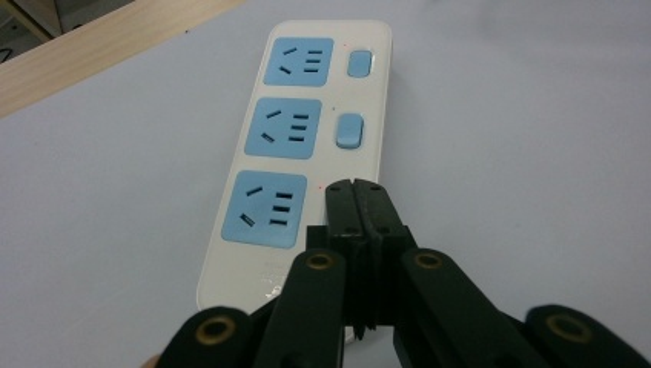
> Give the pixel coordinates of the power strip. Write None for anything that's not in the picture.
x=297, y=144
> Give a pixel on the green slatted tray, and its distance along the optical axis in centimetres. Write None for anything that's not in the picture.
None
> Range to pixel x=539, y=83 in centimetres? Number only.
19.1
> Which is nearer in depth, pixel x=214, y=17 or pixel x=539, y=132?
pixel x=539, y=132
